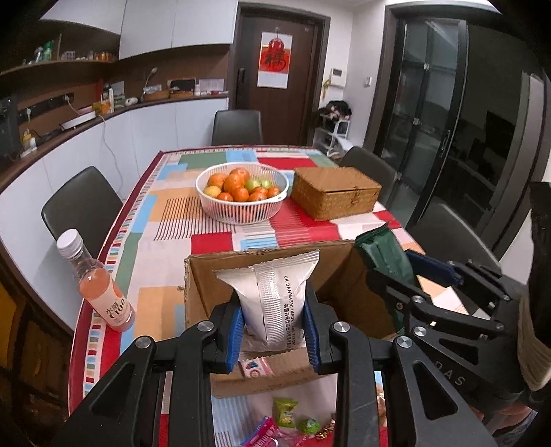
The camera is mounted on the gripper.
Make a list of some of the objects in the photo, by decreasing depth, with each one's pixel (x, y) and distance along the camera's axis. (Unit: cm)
- dark gray chair: [231, 127], 146.8 cm
- dark gray chair: [364, 160], 85.7 cm
- orange fruit: [242, 172], 63.6 cm
- orange fruit: [217, 180], 59.7 cm
- orange fruit: [272, 192], 57.9 cm
- green fruit: [251, 184], 57.9 cm
- orange fruit: [233, 181], 56.8 cm
- brown wicker box: [324, 194], 52.0 cm
- orange fruit: [256, 195], 51.8 cm
- orange fruit: [240, 194], 50.7 cm
- white plastic fruit basket: [233, 213], 49.7 cm
- cardboard box: [338, 279], 33.3 cm

